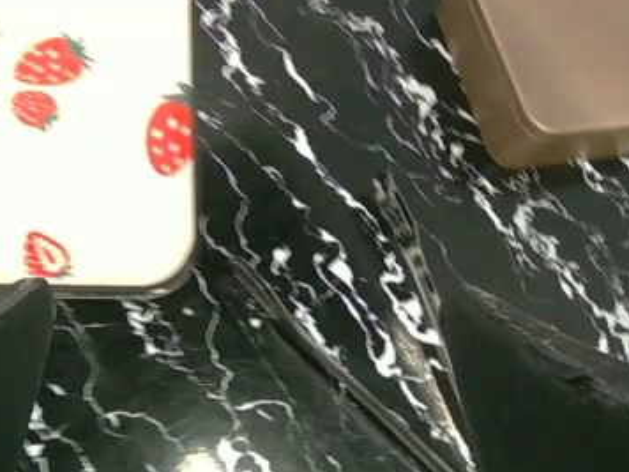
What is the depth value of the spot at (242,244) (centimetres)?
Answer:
51.9
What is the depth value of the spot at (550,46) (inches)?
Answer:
23.2
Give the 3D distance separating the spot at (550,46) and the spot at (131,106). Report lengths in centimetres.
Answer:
35.2
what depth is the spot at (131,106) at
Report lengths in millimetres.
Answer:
530
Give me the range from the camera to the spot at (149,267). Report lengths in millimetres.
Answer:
481
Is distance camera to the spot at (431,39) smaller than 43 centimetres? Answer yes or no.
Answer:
No.
